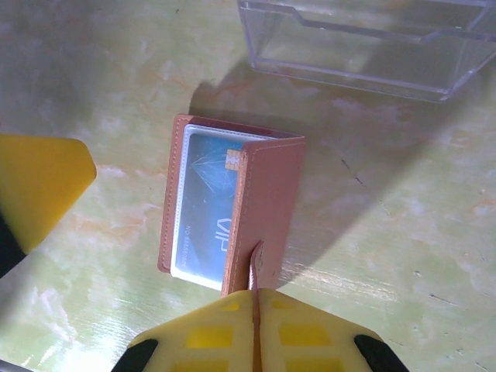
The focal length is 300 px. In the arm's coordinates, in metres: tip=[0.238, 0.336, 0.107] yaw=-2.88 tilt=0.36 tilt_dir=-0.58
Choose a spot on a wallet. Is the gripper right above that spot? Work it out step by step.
Wallet: pixel (267, 194)
Spot straight below the gripper: (291, 221)
Gap right in the image ≈ -0.003 m
Gap up in the image ≈ 0.028 m
Image right, in the arm's axes = (cos(yaw), sin(yaw)) = (cos(-2.88), sin(-2.88)) = (-0.966, -0.259)
Image up, in the arm's axes = (-sin(yaw), cos(yaw)) = (0.259, -0.966)
Move = gap right × image right + gap up × image up = -0.003 × (-0.966, -0.259) + 0.028 × (0.259, -0.966) = (0.010, -0.026) m
Target = tip + move = (0.238, 0.336) + (0.010, -0.026) = (0.248, 0.310) m
Length of the move = √(0.010² + (-0.026)²) = 0.028 m
Lined up (within 0.02 m)? 0.028 ≥ 0.02, so no
